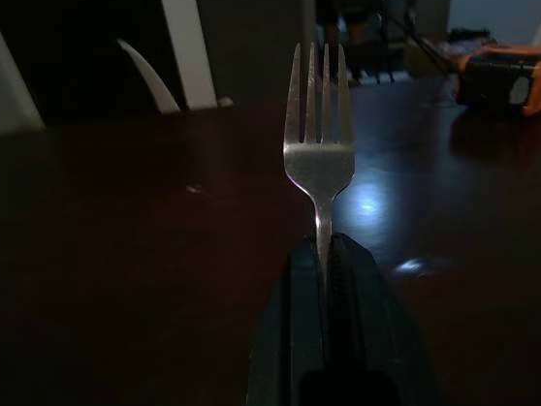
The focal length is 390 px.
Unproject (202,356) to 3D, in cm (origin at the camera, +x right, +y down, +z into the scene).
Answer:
(-3.8, 8.5, 22.0)

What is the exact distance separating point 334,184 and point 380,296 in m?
0.04

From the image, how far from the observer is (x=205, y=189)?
1.233 feet

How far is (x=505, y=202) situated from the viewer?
0.972 feet

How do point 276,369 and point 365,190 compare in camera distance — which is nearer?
point 276,369

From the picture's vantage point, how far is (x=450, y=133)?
407 millimetres

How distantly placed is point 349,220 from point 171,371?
0.16 meters

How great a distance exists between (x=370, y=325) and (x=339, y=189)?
0.05m

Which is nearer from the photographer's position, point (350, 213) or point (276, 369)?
point (276, 369)

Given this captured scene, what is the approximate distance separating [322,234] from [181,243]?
0.711ft

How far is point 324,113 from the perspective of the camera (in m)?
0.13

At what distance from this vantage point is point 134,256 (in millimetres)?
307

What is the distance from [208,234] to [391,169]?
0.579 feet

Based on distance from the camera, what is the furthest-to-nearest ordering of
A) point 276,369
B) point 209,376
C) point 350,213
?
1. point 350,213
2. point 209,376
3. point 276,369

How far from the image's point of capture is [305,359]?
0.07m

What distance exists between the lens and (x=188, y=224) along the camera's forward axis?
13.07 inches

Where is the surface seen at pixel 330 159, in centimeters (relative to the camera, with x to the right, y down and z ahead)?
(1.9, -1.4, 12.4)

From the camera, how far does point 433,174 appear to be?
343 millimetres

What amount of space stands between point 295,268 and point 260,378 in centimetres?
3.0

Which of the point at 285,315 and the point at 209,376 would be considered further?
the point at 209,376

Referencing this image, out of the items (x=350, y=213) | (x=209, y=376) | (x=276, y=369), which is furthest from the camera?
(x=350, y=213)

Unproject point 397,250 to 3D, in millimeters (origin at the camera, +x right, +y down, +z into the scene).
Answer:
(87, 32, 268)

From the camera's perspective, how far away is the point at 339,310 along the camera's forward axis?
0.08m
